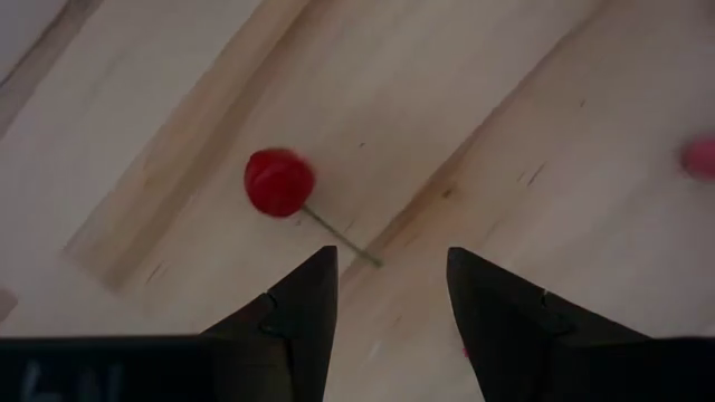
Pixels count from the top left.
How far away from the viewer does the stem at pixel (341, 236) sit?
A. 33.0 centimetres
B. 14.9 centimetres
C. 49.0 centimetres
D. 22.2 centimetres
B
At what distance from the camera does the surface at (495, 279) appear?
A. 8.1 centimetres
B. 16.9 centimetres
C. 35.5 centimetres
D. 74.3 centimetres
A
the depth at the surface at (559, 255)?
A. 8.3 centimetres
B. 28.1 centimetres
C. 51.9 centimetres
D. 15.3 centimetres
D
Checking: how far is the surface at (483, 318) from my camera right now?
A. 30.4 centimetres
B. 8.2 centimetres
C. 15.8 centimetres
B
